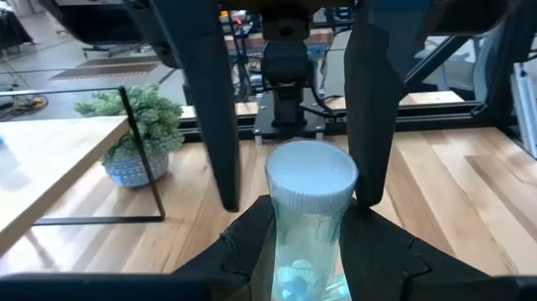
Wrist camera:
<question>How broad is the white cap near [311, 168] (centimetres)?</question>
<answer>Approximately 2.6 cm.</answer>
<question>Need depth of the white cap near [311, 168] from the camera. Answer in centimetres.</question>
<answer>Approximately 9.4 cm.</answer>
